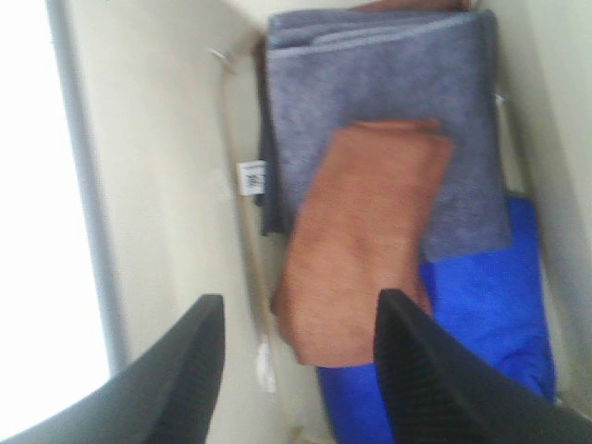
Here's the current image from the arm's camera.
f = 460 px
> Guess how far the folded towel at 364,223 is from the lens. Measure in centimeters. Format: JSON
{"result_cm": 31.7}
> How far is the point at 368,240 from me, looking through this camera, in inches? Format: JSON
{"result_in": 12.3}
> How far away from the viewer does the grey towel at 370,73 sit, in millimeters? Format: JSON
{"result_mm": 355}
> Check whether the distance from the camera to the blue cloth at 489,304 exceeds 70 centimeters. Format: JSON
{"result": false}
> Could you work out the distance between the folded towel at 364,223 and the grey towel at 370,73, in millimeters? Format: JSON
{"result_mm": 120}
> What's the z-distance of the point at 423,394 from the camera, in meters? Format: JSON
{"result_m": 0.086}
